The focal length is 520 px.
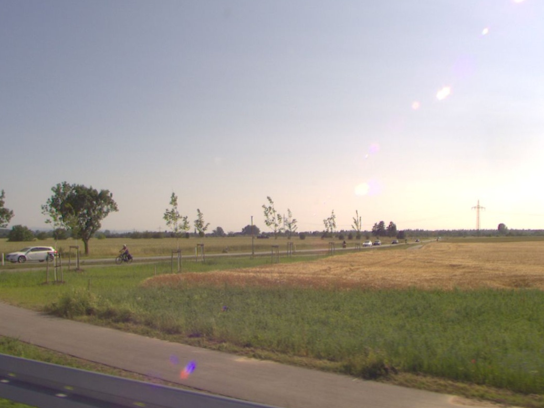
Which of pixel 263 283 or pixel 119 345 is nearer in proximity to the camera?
pixel 119 345

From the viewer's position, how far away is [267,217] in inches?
2012

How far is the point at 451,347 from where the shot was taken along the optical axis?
43.8 feet

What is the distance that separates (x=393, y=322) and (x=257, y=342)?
5.62 metres

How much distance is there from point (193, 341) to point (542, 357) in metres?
9.53

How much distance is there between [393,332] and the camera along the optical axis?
15652mm

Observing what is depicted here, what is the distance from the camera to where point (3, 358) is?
12627mm

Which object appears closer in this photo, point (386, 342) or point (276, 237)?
point (386, 342)

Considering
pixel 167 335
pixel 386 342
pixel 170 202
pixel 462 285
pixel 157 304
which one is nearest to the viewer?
pixel 386 342

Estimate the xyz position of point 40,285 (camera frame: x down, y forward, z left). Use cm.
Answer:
(421, 2747, 1246)

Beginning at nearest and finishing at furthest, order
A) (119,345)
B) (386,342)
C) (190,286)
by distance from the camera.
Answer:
(386,342) < (119,345) < (190,286)

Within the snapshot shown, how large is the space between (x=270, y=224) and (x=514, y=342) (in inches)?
1437

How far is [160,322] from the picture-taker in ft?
57.1

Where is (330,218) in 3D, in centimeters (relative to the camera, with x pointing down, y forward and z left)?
(186, 6941, -789)

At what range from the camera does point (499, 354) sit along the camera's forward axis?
12744 mm

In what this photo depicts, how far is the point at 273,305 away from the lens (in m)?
21.6

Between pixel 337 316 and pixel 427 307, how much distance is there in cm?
422

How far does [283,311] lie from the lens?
19492mm

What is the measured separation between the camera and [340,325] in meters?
17.2

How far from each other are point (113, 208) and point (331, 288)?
51634 mm

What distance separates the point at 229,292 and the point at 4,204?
49.6 metres

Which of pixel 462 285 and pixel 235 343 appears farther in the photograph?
pixel 462 285

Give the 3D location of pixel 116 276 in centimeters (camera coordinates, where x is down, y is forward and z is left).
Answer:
(462, 3356, 1020)
